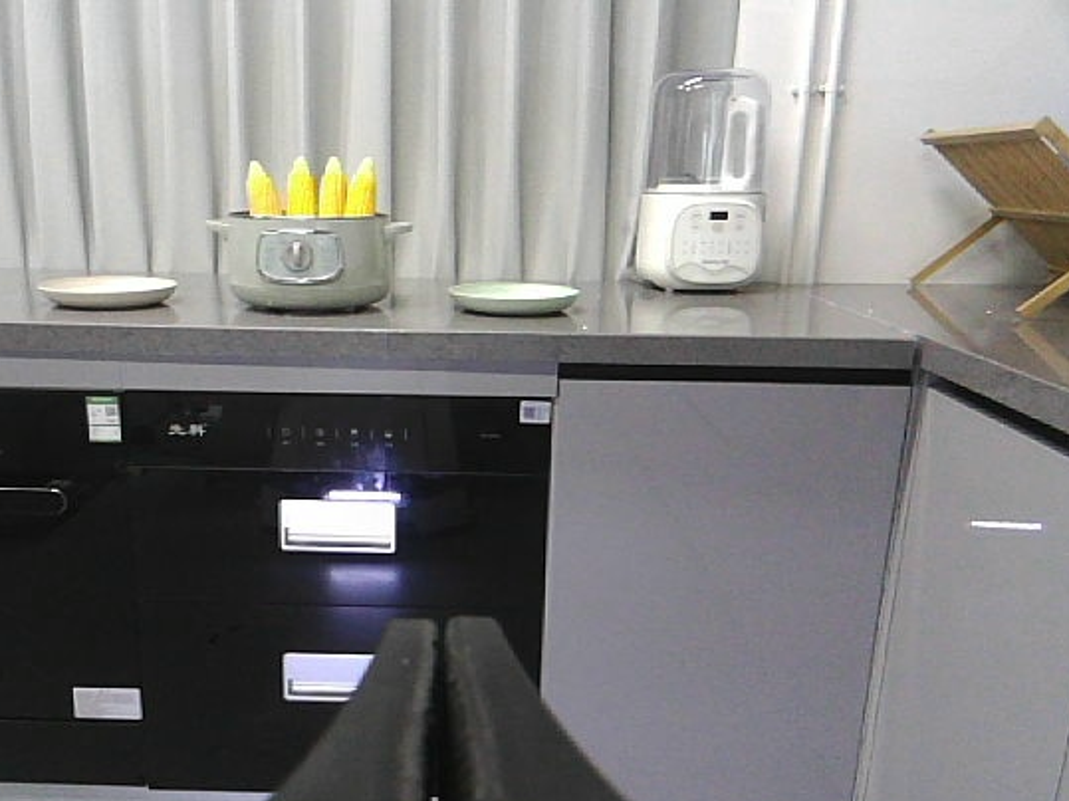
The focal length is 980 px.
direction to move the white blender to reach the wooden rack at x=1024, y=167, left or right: right
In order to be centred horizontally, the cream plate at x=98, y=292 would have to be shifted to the right.
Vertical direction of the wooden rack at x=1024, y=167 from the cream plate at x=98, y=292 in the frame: up
